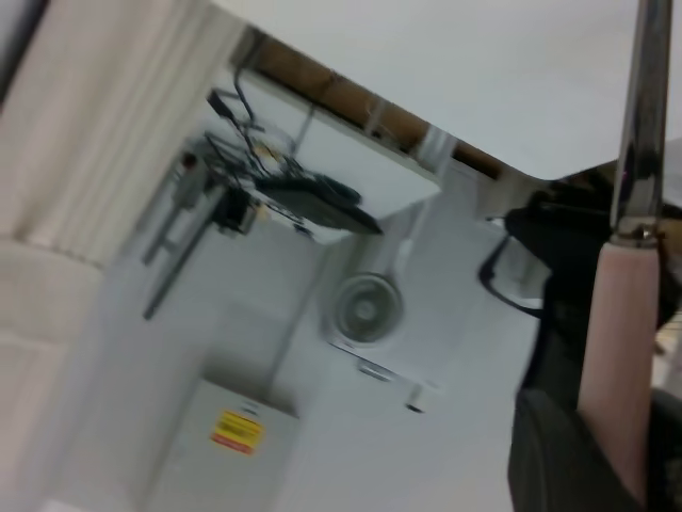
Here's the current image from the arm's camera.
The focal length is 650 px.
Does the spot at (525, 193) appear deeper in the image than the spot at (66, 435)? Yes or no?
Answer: no
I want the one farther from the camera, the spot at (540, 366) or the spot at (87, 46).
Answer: spot at (540, 366)
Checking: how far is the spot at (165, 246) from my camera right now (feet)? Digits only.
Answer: 6.5
